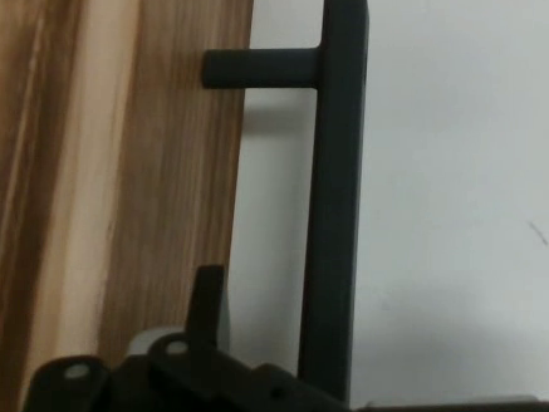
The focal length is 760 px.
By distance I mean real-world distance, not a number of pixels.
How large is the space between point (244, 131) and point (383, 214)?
0.069 m

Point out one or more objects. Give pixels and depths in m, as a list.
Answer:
- handle (334,202): 0.248 m

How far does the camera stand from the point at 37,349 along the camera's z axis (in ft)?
0.612

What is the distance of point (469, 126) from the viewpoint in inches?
11.69

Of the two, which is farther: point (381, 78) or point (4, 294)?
point (381, 78)

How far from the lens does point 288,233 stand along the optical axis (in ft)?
0.994

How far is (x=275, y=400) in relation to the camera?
113 millimetres

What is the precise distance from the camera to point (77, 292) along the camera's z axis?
0.193 metres

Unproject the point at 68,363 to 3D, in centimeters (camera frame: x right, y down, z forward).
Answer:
(-3.5, 2.7, 13.1)

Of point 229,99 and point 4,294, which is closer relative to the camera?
point 4,294

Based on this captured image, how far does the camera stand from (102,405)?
12.5 cm

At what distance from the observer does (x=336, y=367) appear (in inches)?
9.30

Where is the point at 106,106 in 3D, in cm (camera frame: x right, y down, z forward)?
(-4.6, -2.7, 20.5)

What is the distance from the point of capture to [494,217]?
0.938 ft

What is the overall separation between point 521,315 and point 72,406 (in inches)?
7.79

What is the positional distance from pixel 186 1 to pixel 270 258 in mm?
107

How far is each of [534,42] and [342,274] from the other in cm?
13.1

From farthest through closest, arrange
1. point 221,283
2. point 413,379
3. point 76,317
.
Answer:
point 413,379 > point 76,317 > point 221,283
